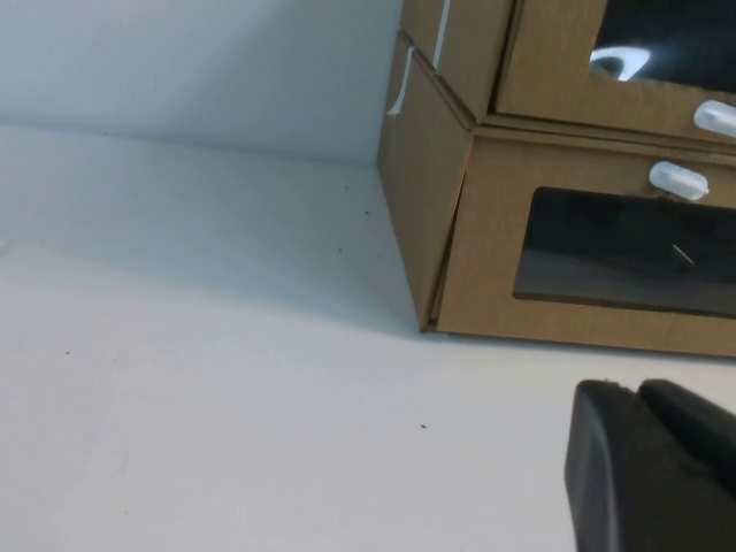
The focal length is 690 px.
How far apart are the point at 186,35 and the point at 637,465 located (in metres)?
0.665

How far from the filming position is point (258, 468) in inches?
13.04

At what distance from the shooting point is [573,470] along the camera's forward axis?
115 millimetres

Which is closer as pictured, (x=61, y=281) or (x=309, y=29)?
(x=61, y=281)

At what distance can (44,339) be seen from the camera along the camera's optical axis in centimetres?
39.4

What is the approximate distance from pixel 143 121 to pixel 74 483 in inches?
18.71

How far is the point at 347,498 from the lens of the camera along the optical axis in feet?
1.062

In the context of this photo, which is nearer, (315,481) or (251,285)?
(315,481)

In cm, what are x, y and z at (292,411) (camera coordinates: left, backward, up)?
(3.6, -37.2, -6.7)

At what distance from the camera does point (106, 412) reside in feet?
1.146

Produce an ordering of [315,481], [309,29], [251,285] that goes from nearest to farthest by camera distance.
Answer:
[315,481] < [251,285] < [309,29]

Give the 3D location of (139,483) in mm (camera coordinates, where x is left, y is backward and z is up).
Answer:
(98, -313, -88)

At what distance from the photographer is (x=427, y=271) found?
1.514ft

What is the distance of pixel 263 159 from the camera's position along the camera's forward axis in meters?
0.716

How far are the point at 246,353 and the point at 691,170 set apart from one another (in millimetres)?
283

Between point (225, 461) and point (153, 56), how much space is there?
47.4 cm

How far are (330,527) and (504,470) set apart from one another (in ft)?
0.331

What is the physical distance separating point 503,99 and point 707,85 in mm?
121

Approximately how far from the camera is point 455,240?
429 millimetres

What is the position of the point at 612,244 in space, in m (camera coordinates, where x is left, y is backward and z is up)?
(-0.163, -0.455, 0.026)

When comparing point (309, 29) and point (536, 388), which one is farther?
point (309, 29)

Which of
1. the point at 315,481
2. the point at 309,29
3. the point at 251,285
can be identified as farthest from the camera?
the point at 309,29

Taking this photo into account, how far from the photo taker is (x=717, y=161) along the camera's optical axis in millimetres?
409
